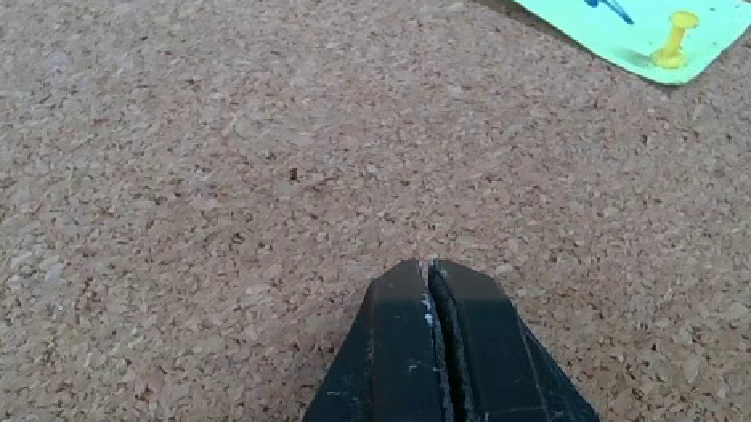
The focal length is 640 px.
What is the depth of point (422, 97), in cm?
14.4
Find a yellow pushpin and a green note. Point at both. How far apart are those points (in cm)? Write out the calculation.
Yellow pushpin: pixel (666, 56), depth ~ 15.7 cm
Green note: pixel (613, 0), depth ~ 17.2 cm
Gap across the image ~ 2.1 cm
Depth gap = 17.2 - 15.7 = 1.5 cm
Straight-line distance = sqrt(gap across the image**2 + depth gap**2) = sqrt(2.1**2 + 1.5**2) = 2.6 cm
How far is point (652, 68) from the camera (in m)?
0.154
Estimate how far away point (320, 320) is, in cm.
10.6
